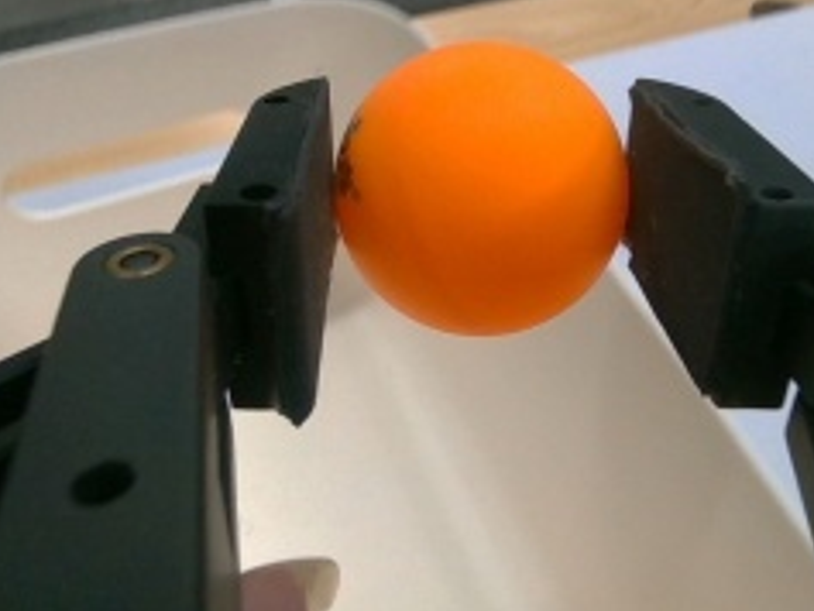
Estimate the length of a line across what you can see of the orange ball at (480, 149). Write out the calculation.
Physical span ~ 4.6 cm
Edge pixels: (480, 42), (480, 334)
Span in the image = 334 - 42 = 292 px
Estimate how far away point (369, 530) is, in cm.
26.4
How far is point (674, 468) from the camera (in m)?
0.162
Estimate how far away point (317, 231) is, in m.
0.097
